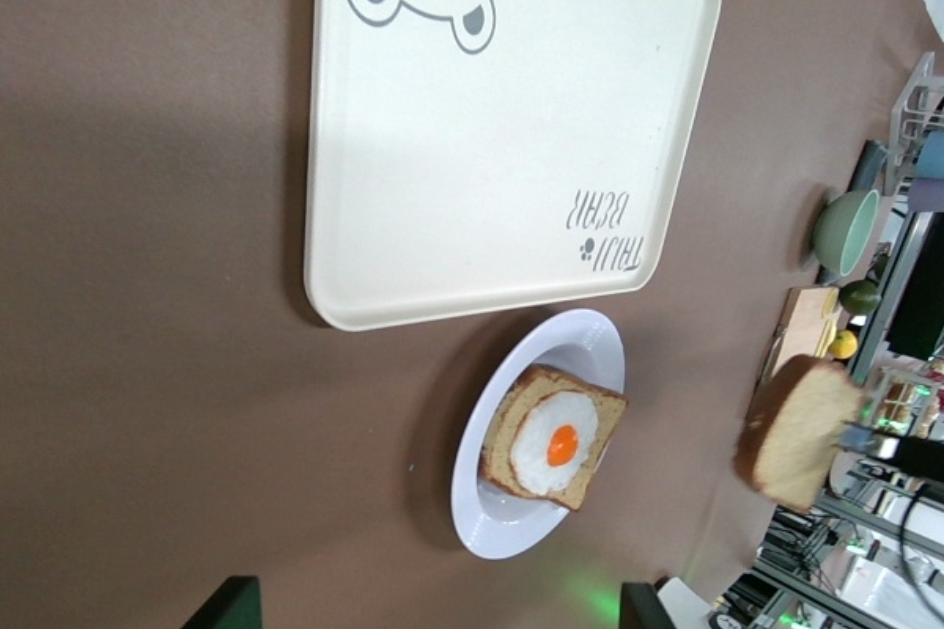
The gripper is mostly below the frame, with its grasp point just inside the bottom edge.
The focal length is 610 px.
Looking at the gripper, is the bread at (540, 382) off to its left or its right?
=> right
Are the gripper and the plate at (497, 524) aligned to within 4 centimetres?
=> No
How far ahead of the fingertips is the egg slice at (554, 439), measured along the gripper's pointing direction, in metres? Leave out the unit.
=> 0.327
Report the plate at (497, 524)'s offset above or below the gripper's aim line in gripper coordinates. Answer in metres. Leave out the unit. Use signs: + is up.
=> -0.083
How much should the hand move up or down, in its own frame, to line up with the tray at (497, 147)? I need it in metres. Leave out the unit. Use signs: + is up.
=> 0.192
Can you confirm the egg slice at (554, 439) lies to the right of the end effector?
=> Yes
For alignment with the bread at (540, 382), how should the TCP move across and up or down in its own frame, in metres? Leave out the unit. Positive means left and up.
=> -0.056, 0.035
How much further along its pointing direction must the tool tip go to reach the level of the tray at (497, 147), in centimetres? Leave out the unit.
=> 24.0
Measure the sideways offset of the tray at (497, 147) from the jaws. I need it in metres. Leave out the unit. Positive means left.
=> -0.021
